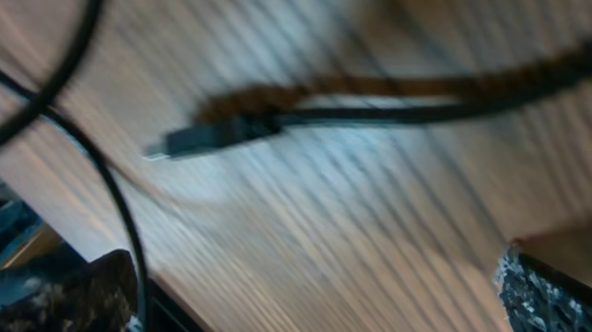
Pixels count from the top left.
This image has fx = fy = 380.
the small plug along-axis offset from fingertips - 0.018 metres
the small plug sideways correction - 0.029 metres left
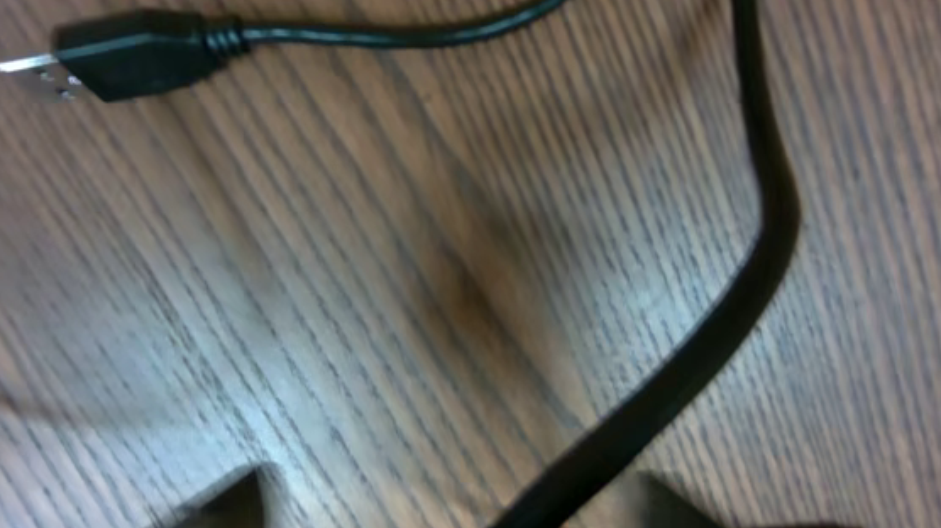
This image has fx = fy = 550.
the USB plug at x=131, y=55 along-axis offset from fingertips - 0.055 metres
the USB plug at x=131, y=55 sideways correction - 0.069 metres left
